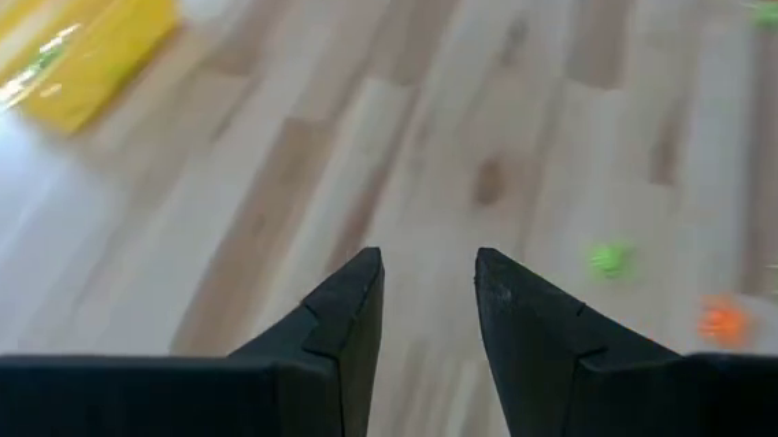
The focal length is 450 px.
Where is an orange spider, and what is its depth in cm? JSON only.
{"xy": [723, 328], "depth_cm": 25.2}
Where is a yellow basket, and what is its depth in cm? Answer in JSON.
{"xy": [66, 6], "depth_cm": 35.9}
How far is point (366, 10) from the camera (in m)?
0.36
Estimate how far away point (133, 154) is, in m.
0.31
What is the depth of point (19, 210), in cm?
30.0
